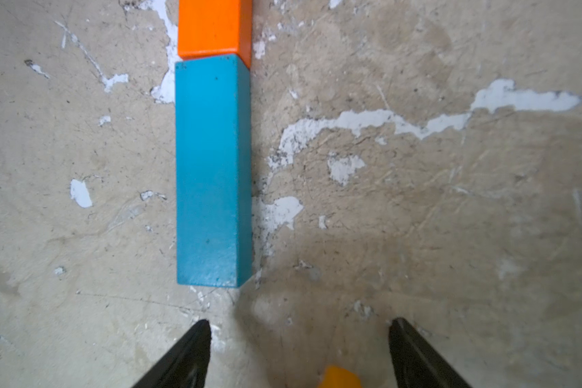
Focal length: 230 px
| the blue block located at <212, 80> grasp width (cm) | 3 |
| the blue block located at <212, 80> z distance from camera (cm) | 10 |
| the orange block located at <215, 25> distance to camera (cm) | 10 |
